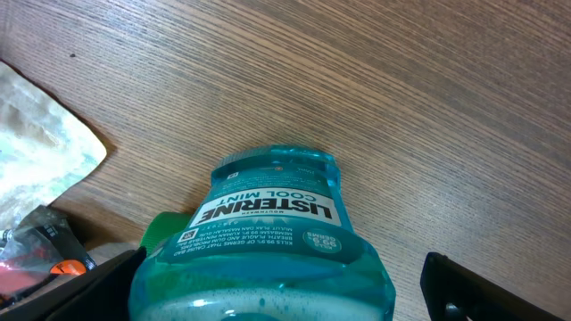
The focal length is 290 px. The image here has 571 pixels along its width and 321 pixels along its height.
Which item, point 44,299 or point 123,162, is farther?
point 123,162

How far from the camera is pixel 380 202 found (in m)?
0.206

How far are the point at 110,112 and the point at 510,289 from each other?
1.065 ft

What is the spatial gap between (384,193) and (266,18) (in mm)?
140

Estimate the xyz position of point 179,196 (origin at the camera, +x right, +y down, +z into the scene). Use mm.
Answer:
(-74, 27, 209)

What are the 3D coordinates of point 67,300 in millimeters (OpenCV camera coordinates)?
(-47, 31, 63)

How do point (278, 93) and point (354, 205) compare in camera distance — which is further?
point (354, 205)

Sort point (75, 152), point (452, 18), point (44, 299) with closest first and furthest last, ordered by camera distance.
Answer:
point (44, 299)
point (452, 18)
point (75, 152)

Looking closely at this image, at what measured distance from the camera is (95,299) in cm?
7.2

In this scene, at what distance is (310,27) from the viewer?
0.174 meters

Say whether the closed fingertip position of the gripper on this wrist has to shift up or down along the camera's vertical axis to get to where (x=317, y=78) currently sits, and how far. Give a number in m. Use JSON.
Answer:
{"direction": "up", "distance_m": 0.086}

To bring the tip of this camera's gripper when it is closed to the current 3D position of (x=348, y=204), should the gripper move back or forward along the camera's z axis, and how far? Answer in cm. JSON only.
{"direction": "forward", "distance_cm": 11.2}

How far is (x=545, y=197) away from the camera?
202mm

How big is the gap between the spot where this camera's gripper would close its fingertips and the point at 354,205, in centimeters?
12.4

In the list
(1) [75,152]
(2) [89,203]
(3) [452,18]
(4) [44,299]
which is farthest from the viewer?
(2) [89,203]

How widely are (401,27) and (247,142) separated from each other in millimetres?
119

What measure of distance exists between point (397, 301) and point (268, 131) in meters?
0.171

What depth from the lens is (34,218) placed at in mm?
201

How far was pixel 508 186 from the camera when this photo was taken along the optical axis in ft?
0.657

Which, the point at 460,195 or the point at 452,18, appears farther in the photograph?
the point at 460,195

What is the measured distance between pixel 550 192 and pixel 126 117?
29.7 centimetres

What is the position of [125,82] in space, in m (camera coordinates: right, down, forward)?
(-0.102, -0.050, 0.186)

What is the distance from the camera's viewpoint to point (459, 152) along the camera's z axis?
0.194m

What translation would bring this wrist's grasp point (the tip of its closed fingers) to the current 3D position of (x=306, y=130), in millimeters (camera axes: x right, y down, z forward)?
(16, -54, 98)

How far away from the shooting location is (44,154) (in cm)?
18.6

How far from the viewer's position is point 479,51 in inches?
6.92

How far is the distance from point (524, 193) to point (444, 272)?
173 mm
